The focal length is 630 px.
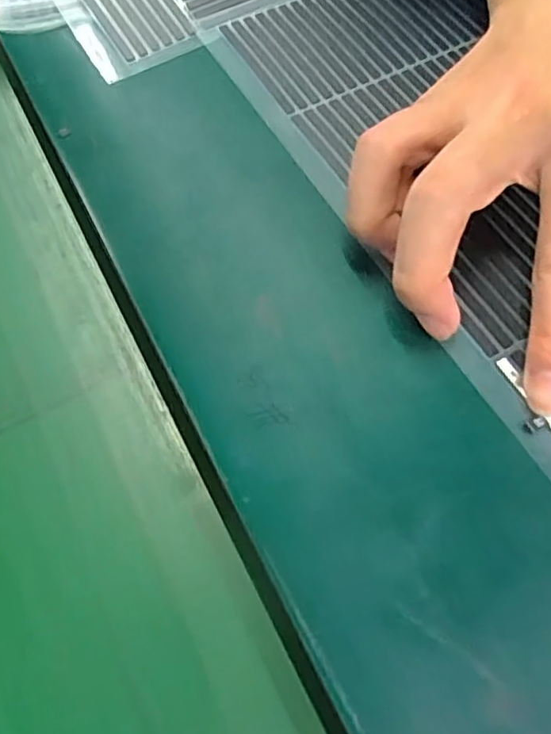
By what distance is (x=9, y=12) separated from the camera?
0.835 ft

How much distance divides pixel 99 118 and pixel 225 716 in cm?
20.9

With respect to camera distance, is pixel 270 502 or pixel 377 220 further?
pixel 377 220

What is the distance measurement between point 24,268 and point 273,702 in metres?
0.16

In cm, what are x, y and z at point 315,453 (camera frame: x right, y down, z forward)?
(1.1, 2.4, 20.0)

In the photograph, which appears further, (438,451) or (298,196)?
(298,196)

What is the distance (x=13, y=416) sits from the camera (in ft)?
0.69

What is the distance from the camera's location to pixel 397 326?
0.724ft

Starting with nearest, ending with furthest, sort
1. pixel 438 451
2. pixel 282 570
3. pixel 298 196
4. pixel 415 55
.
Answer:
pixel 282 570
pixel 438 451
pixel 298 196
pixel 415 55

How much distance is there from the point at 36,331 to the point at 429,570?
14.7 centimetres

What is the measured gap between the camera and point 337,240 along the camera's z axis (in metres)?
0.23

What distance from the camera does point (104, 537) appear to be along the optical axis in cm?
19.9

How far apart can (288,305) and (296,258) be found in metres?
0.02

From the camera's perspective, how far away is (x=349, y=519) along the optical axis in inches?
7.55

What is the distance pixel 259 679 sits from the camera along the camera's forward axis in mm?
189

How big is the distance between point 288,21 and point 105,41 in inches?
3.42

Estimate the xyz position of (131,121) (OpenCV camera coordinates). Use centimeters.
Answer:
(-6.0, -10.2, 24.5)

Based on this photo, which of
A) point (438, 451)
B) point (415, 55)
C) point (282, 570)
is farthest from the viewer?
point (415, 55)

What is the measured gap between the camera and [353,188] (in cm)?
21.0

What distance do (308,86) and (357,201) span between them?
0.279 feet

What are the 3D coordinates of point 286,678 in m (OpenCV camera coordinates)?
(0.002, 0.082, 0.189)

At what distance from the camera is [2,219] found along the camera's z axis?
0.790 ft

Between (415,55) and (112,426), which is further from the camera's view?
(415,55)
